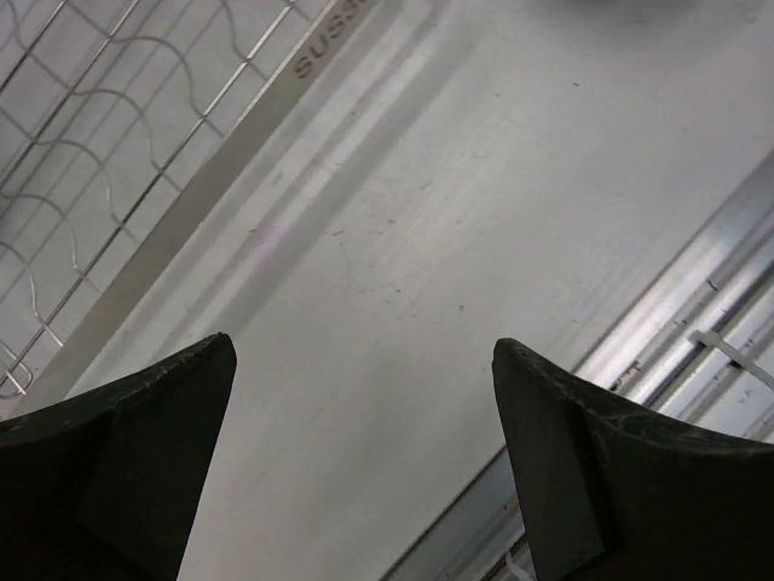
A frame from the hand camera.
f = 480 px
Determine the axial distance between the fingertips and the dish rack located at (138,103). 8.7 inches in the pointing direction.
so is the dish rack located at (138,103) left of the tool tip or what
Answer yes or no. yes
